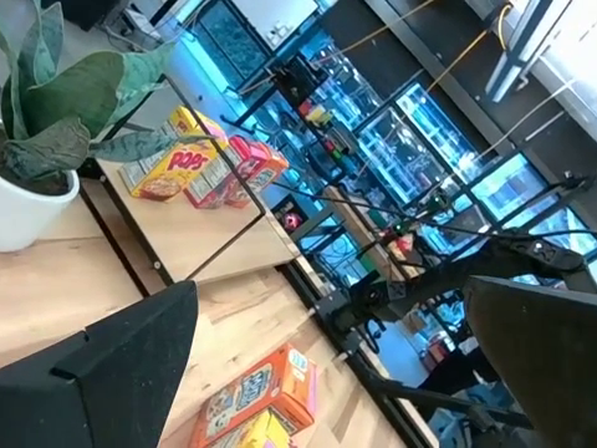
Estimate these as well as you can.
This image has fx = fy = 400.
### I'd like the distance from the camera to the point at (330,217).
about 81.2 in

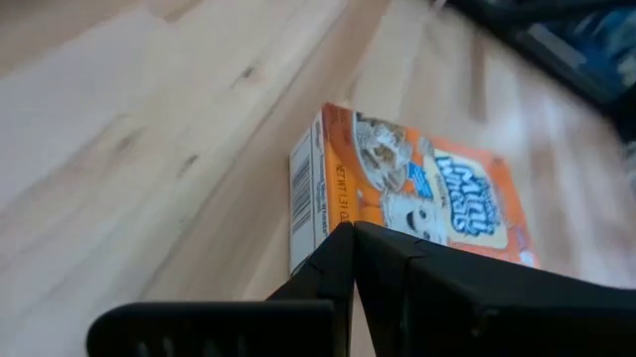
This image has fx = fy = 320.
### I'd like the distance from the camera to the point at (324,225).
about 4.9 in

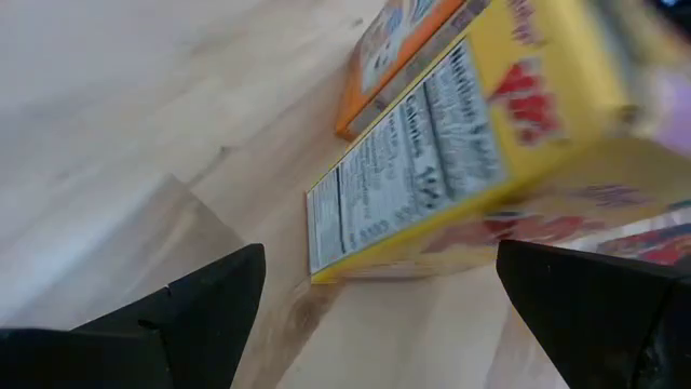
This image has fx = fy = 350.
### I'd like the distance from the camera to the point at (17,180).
about 4.4 in

